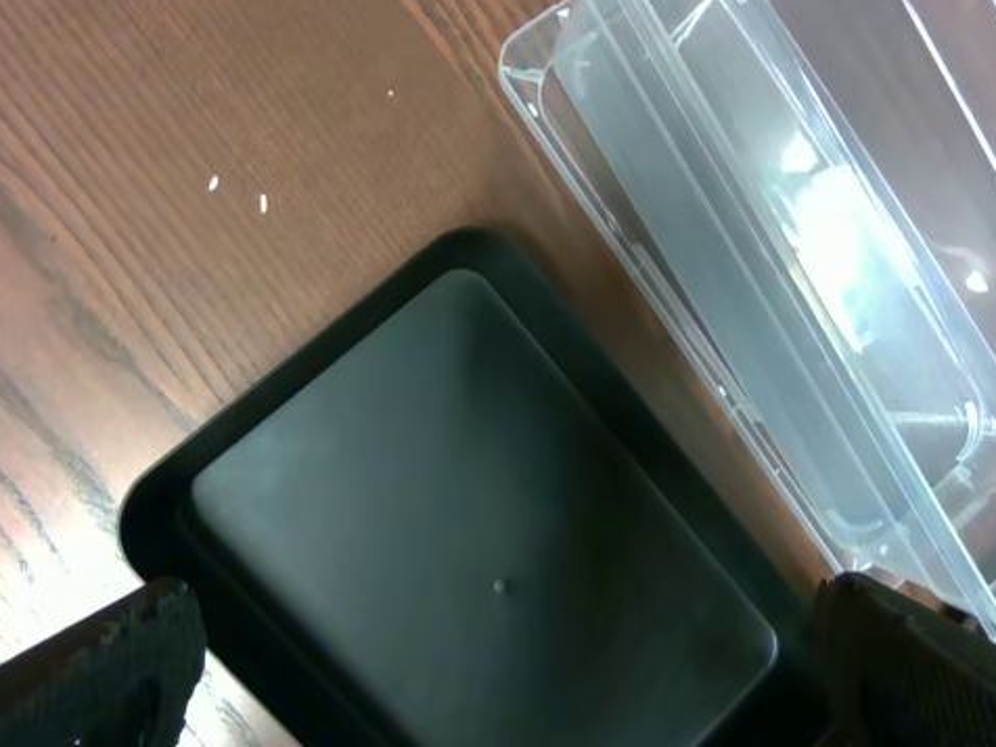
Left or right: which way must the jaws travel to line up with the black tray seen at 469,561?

left

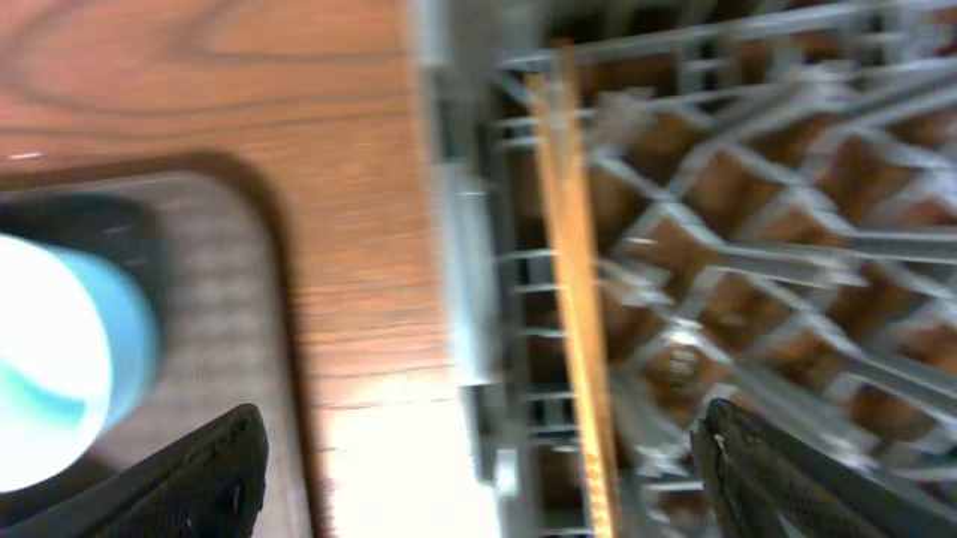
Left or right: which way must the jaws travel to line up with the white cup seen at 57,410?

left

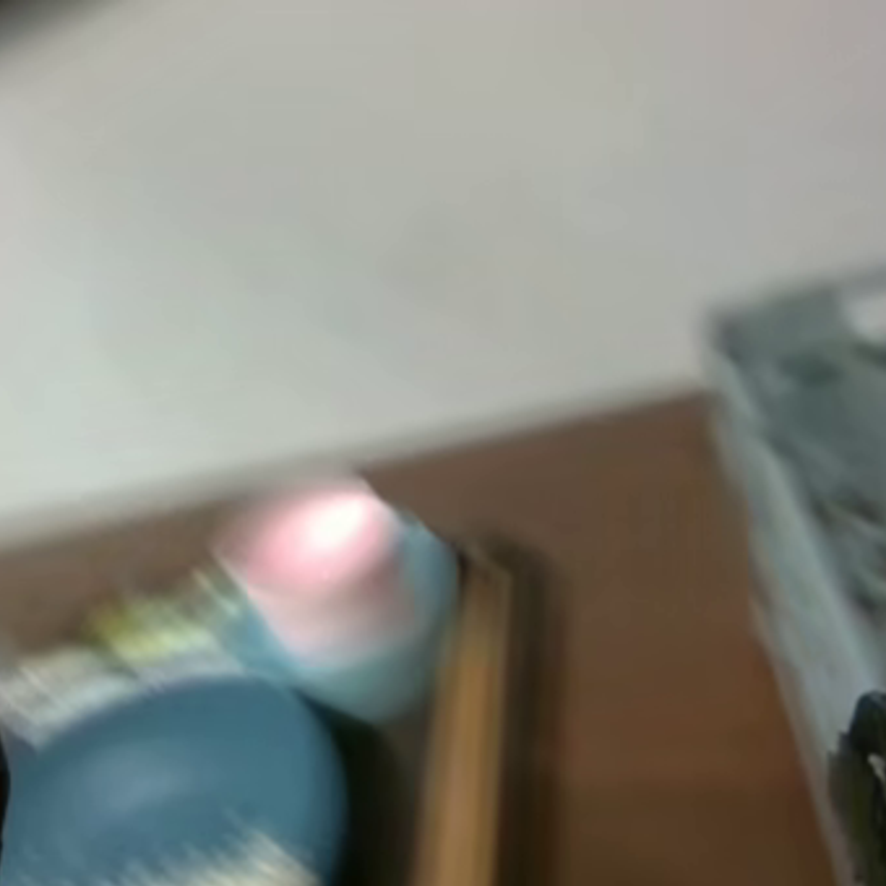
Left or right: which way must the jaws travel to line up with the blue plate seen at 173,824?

left

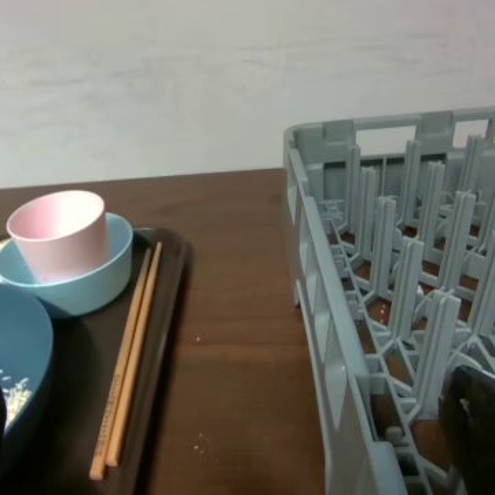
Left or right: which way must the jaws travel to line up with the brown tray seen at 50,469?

left

